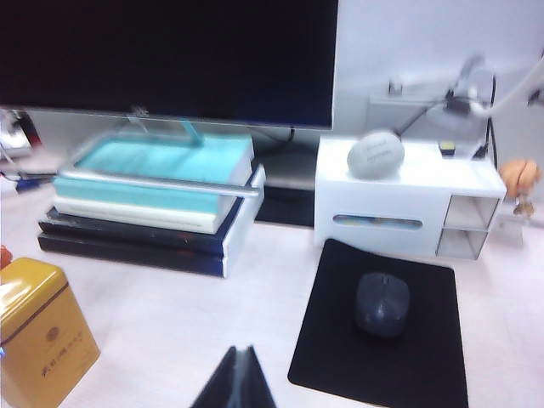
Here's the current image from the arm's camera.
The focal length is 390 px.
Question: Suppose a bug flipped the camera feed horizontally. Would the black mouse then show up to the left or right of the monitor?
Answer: left

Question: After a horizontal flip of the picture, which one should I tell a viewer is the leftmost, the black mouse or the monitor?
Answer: the black mouse

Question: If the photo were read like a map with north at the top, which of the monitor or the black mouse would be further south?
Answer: the black mouse

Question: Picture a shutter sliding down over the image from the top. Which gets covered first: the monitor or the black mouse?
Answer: the monitor

